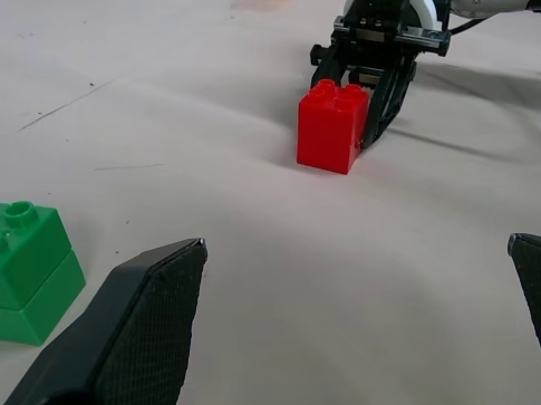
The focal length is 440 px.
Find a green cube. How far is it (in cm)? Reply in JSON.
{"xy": [13, 268], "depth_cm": 13.8}
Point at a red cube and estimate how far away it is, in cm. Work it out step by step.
Pixel: (331, 127)
Opposite edges: (322, 169), (337, 86)
Apparent size = √((337 - 322)² + (169 - 86)²) = 84 px
Real size ≈ 4.9 cm
Depth = focal length · real size / apparent size = 440 · 4.9 / 84 = 25.7 cm
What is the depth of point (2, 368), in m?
0.150
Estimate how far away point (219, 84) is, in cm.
34.2
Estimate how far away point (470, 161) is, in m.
0.271
